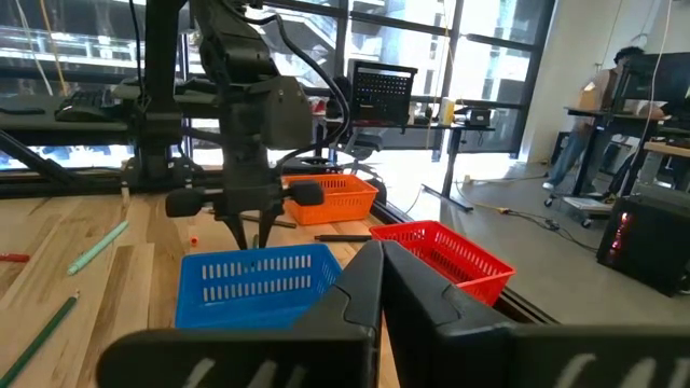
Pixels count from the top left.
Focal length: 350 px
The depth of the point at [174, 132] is 0.651 m.
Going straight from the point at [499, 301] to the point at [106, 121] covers 1.001 m.
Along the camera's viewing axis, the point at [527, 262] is 2.354 m out.
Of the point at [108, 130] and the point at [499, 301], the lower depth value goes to the point at [499, 301].
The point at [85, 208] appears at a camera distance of 0.553 m.
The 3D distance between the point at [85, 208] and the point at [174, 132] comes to 0.195 m.
